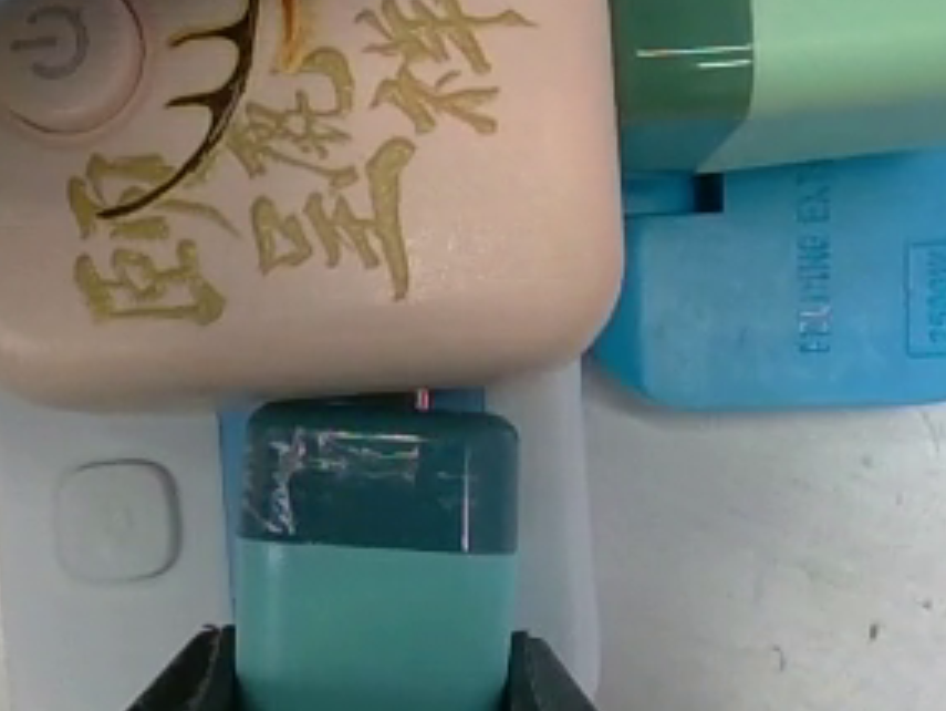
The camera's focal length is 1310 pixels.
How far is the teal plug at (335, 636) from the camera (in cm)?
12.5
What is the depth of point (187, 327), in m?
0.110
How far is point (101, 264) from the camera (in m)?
0.109
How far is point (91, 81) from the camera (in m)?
0.107
